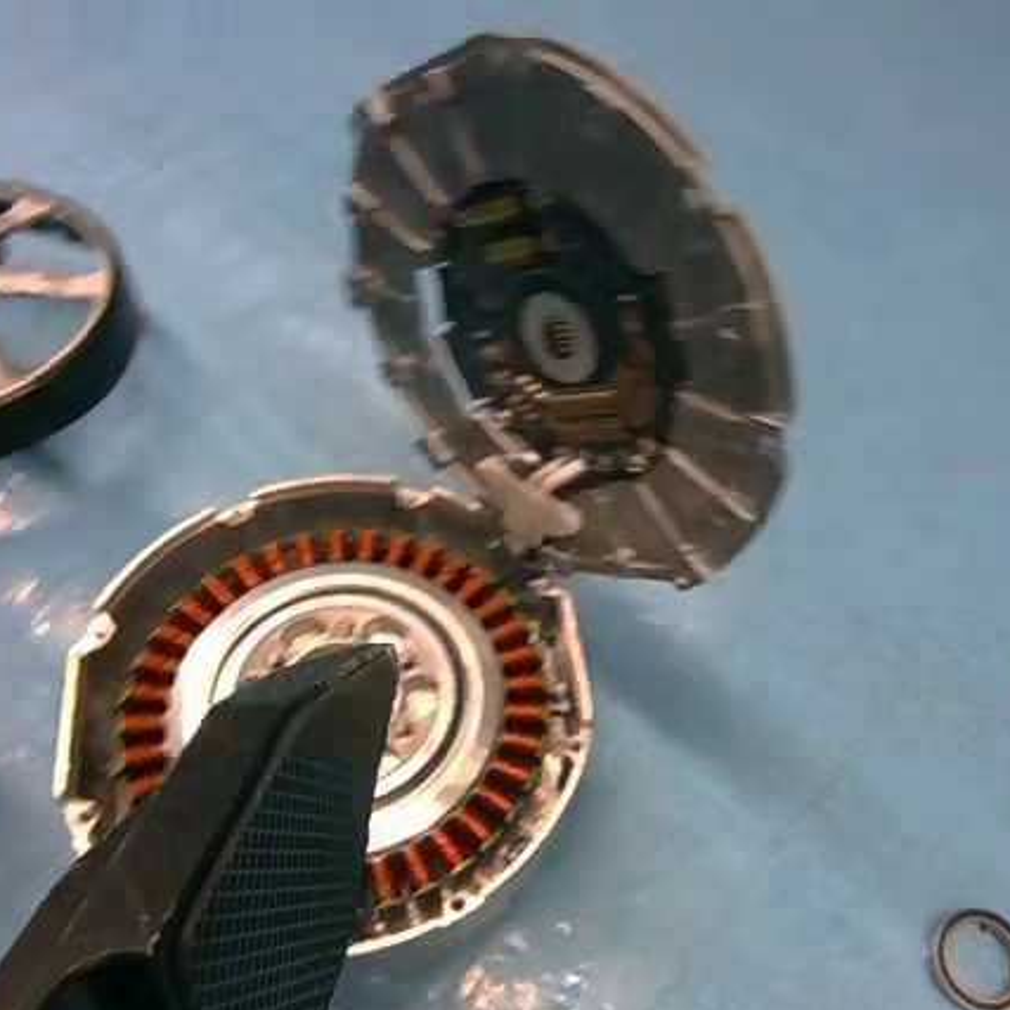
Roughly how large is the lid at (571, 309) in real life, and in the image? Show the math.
Real size ~ 9.1 cm
Endpoints: (441, 57), (709, 576)
Size in the image = sqrt((709 - 441)**2 + (576 - 57)**2) = 584 px
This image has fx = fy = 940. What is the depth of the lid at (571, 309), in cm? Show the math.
Depth = focal length * real size / size in the image = 940 * 9.1 / 584 = 14.6 cm
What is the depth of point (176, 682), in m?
0.180
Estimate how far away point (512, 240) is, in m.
0.154
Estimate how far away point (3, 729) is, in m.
0.199
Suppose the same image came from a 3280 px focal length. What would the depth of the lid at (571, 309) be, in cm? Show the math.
Depth = focal length * real size / size in the image = 3280 * 9.1 / 584 = 51.1 cm
